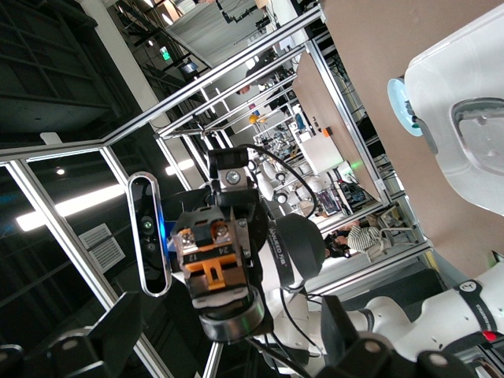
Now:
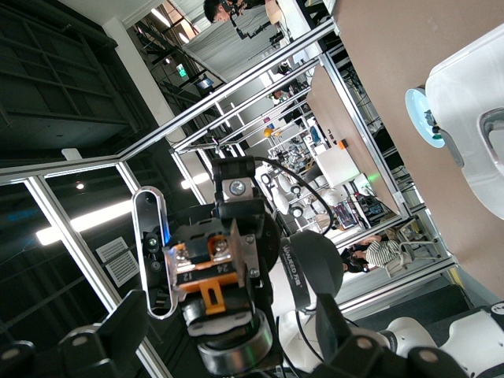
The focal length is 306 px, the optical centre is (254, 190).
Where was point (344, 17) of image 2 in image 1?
[331, 5]
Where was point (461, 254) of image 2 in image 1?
[436, 239]
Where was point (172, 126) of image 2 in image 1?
[157, 111]
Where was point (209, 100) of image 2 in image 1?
[194, 86]
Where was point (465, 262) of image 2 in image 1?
[440, 246]
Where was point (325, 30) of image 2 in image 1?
[312, 17]
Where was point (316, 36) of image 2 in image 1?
[303, 23]
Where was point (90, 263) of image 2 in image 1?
[76, 248]
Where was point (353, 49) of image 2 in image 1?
[338, 37]
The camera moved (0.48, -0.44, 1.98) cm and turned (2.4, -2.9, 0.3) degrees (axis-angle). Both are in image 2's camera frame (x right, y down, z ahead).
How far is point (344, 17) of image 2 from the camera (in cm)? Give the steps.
In image 1: (331, 5)
Lens distortion: small
With the camera's turn undone = (331, 5) rotated by (-2.4, 2.9, -0.3) degrees = (345, 19)
Disparity in y = 19 - 17 = 2 px, too small to triangulate
Depth by eye ≈ 112.4 cm
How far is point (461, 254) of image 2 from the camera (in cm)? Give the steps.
In image 1: (436, 239)
Lens distortion: small
With the camera's turn undone = (436, 239) rotated by (-2.4, 2.9, -0.3) degrees = (459, 253)
Disparity in x = 459 - 461 = -2 px, too small to triangulate
Depth by eye ≈ 122.6 cm
